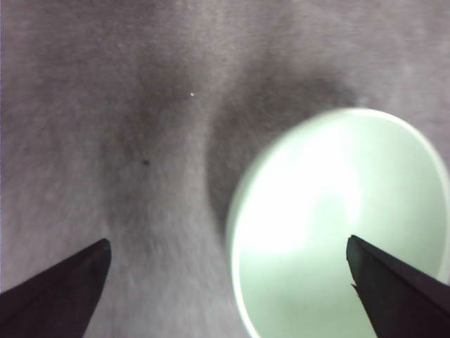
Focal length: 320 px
The gap from the gripper tips to the green bowl at (337, 225) is around 0.125 m.
